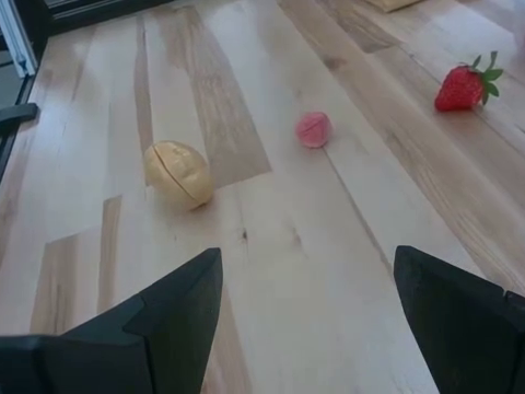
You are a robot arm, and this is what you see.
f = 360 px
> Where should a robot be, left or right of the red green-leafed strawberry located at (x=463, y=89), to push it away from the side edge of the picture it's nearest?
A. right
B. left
A. right
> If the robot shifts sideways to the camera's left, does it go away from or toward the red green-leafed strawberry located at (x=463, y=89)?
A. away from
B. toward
A. away from
